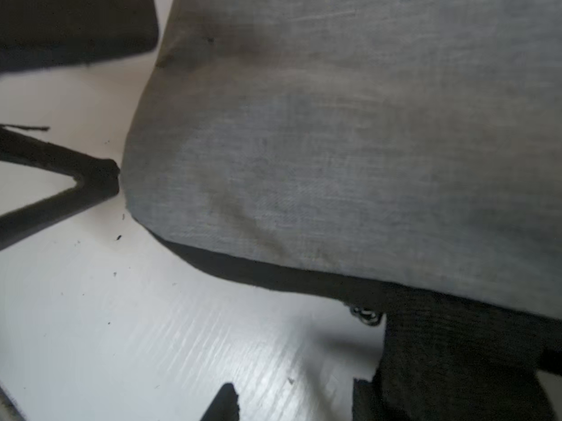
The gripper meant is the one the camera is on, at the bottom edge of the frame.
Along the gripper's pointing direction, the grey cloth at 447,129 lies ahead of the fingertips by 2.5 cm.
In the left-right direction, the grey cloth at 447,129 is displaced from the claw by 4.5 cm right.
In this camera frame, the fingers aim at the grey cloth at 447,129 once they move up.
